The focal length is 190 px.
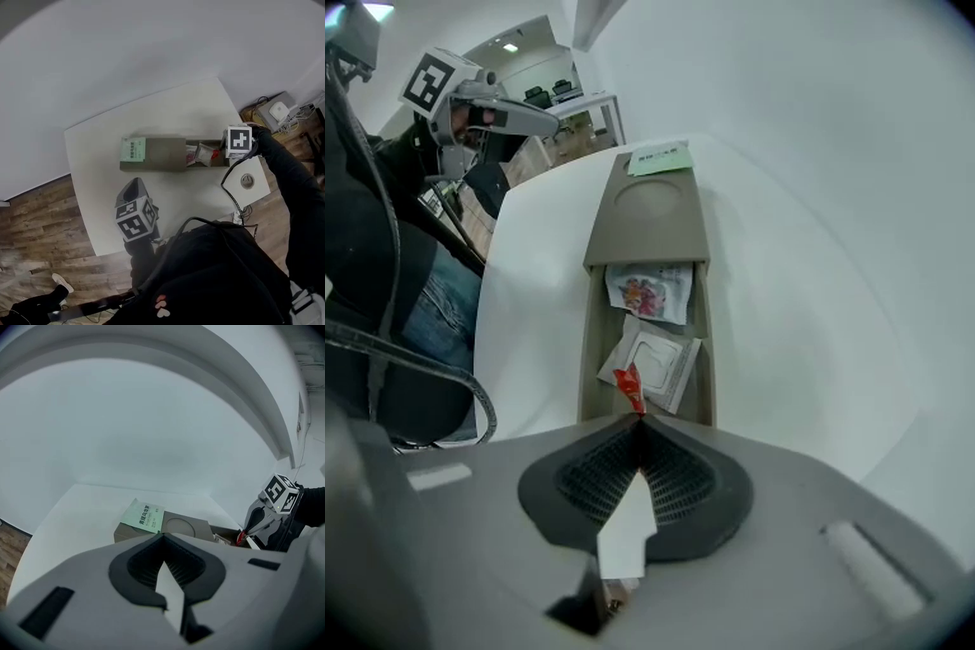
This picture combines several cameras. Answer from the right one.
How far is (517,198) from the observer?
1.243 ft

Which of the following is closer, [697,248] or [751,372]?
[697,248]

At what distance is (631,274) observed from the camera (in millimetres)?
199

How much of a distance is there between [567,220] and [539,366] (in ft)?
0.843

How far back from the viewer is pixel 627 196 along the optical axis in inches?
7.91

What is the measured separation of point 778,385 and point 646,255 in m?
0.185

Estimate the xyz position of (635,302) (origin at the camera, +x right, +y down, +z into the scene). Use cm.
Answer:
(-1.5, -2.3, 19.5)

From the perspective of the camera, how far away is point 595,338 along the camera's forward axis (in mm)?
175

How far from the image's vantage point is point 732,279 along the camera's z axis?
0.220 meters

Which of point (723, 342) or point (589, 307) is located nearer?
point (589, 307)

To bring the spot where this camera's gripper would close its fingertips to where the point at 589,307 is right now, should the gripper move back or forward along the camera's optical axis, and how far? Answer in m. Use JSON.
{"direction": "forward", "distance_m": 0.061}

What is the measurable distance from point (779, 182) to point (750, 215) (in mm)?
147

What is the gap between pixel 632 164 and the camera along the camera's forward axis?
8.92 inches

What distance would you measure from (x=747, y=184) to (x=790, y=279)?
0.212 m

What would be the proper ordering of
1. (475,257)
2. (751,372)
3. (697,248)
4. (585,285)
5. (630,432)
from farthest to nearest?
(475,257) > (585,285) > (751,372) > (697,248) > (630,432)

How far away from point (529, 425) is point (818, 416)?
33.0 centimetres

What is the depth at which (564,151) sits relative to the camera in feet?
7.241

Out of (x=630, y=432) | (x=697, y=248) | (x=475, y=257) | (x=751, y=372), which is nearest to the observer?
(x=630, y=432)

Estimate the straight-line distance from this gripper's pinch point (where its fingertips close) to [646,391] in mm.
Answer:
71

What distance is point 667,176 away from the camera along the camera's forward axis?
208mm

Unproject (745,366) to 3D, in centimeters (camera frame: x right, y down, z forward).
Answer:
(10.0, 4.3, 18.6)

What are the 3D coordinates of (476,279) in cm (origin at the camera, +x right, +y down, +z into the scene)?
(-33.4, -8.6, 28.9)

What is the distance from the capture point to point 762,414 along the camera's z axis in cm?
16.7

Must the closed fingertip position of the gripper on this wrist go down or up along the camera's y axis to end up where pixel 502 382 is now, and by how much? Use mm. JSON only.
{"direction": "down", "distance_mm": 29}

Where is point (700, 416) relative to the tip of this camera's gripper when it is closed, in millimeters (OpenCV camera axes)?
(55, 36, 62)

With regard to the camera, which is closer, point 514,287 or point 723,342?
point 723,342

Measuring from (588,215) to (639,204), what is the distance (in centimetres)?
15.4
